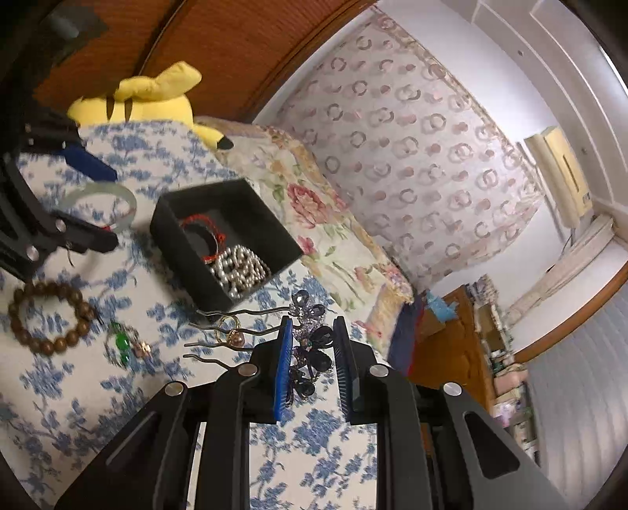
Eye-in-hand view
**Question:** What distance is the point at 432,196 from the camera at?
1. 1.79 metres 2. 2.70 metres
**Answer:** 1

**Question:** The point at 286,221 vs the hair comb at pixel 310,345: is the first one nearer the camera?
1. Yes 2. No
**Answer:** 2

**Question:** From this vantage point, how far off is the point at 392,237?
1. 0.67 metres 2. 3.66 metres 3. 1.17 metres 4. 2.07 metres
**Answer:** 4

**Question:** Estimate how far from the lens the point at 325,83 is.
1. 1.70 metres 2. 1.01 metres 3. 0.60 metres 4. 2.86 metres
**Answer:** 1

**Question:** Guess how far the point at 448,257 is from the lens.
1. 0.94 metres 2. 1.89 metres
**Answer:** 2

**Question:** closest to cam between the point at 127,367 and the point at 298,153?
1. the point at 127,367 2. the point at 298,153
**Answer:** 1

